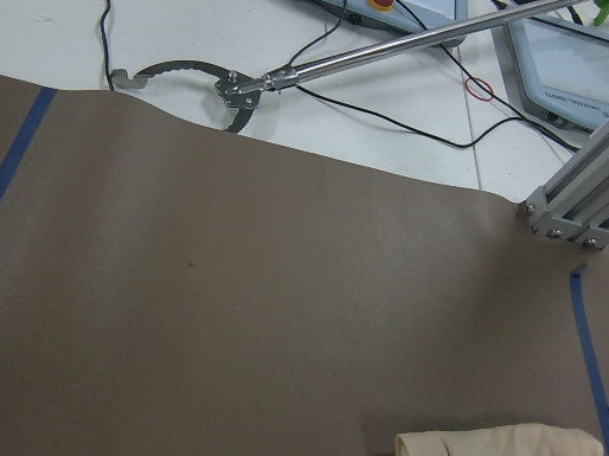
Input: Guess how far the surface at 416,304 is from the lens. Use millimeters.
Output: 364 mm
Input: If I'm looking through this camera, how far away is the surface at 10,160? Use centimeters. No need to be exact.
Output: 34 cm
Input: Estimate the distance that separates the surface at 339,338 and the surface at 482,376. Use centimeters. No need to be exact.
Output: 10 cm
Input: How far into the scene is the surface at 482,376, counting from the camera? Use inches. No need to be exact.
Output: 14 in
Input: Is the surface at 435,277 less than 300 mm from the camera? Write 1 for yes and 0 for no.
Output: 0
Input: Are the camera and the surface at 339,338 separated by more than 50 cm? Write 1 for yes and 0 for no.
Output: 0
